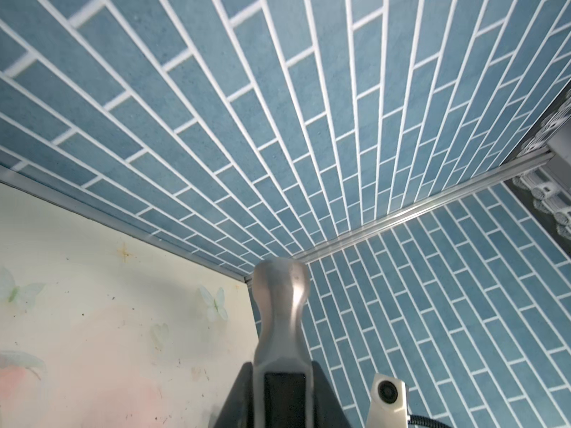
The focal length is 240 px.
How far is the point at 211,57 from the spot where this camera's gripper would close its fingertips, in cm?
26.5

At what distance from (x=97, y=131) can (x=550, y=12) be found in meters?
0.581

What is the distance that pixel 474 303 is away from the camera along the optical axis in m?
0.606

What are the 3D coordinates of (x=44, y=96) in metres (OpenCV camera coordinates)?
(-0.227, -0.103, 0.228)

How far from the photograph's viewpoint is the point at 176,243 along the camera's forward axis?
1.741 ft

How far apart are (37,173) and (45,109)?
99mm

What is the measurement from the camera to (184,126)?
30.3cm

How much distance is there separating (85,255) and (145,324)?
0.127 m

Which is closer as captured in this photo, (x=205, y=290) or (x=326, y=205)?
(x=205, y=290)

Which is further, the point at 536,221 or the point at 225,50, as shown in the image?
the point at 536,221

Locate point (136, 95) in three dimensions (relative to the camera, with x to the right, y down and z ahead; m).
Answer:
(-0.155, -0.115, 0.254)

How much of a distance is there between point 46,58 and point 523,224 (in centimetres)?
93.9

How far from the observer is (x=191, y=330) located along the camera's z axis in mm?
444

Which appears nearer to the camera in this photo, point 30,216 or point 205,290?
point 30,216

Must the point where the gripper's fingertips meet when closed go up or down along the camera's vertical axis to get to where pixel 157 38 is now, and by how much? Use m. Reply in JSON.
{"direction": "up", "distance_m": 0.201}

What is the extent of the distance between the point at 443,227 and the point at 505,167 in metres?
0.239

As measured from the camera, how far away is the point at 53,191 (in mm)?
312

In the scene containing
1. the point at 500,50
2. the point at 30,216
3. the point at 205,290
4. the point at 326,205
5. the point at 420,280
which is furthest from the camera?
the point at 420,280

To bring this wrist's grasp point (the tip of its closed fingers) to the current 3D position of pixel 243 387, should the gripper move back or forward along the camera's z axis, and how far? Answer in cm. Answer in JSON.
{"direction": "back", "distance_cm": 1.8}

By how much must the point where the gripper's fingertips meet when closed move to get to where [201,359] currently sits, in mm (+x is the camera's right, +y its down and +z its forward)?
(-158, 204, 347)

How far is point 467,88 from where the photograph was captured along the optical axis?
1.350ft

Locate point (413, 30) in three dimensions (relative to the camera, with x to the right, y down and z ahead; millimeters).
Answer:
(148, -198, 294)

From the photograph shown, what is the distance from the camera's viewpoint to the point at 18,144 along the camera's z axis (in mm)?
256

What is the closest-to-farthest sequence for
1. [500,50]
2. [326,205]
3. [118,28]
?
[118,28]
[500,50]
[326,205]

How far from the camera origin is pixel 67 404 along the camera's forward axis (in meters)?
0.228

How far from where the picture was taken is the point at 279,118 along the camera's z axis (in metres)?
0.343

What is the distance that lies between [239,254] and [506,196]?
2.480ft
